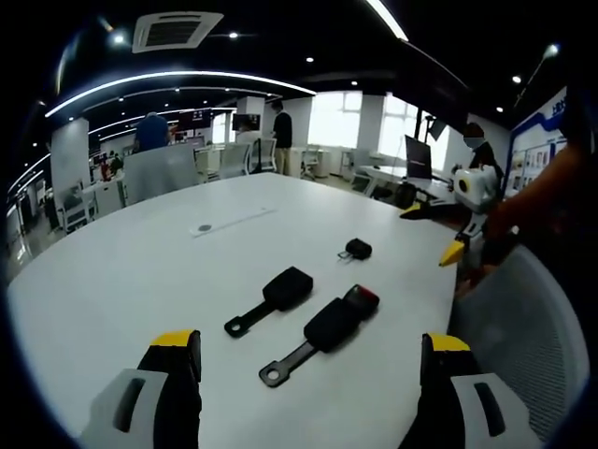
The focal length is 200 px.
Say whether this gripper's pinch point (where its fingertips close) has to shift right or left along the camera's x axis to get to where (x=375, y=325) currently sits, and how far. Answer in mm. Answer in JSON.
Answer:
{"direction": "right", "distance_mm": 99}

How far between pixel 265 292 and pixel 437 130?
77.47 inches

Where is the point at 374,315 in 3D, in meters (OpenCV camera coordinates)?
(0.106, 0.122, 0.285)

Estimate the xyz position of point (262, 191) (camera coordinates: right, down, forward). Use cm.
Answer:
(-20.0, -20.8, 83.7)

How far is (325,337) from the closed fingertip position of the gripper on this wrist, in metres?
0.130

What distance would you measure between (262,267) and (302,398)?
255 mm

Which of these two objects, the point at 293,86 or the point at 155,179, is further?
the point at 293,86

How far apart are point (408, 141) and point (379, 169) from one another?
1548 millimetres

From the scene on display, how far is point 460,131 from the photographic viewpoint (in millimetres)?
743

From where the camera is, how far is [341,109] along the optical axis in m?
4.522

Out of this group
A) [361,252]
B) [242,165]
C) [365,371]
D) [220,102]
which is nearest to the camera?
[365,371]

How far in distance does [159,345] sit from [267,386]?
0.533 feet

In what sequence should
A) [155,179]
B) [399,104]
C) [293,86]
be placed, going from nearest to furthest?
1. [155,179]
2. [399,104]
3. [293,86]

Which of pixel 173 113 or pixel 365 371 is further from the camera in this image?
pixel 173 113

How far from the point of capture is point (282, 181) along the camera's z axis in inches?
40.77

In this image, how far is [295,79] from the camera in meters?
4.131

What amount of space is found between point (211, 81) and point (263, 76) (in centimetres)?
144.6

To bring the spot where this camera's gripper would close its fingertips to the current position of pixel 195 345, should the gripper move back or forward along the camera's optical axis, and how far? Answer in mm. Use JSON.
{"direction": "back", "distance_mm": 34}

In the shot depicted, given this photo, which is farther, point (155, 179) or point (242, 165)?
point (242, 165)

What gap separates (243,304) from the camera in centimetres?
28.7

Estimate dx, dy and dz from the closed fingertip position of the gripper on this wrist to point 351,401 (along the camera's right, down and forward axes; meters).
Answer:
(0.047, 0.126, 0.048)

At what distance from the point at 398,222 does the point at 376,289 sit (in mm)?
394

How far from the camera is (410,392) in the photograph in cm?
16.4

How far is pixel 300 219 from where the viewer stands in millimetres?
588

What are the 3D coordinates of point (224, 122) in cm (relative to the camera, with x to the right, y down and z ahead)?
(-285.2, -400.7, 551.9)

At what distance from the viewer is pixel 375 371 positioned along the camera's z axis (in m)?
0.198

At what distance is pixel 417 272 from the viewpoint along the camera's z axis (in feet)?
1.280
